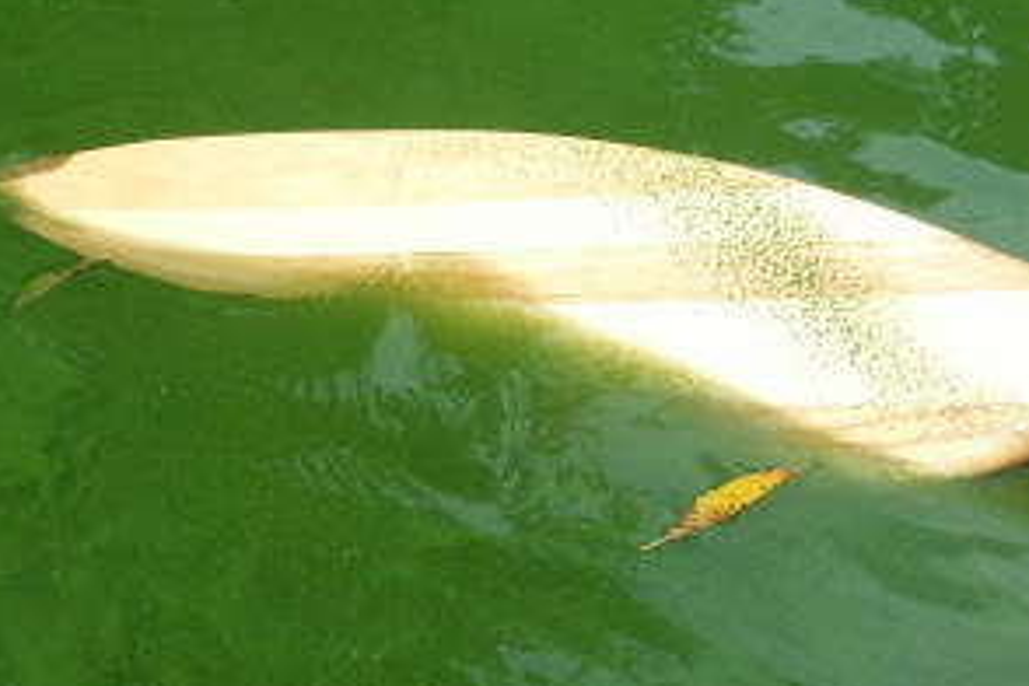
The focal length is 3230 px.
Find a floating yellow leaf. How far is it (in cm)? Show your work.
Location: (726, 502)
Edge pixels: (642, 547), (810, 467)
Size in pixels = sqrt((810 - 642)^2 + (547 - 467)^2) = 186 px
Actual size: about 5.9 cm
Depth = focal length * actual size / size in pixels = 3230 * 5.9 / 186 = 102.5 cm
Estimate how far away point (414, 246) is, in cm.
112.4
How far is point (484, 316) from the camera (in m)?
1.10
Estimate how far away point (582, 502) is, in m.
1.02
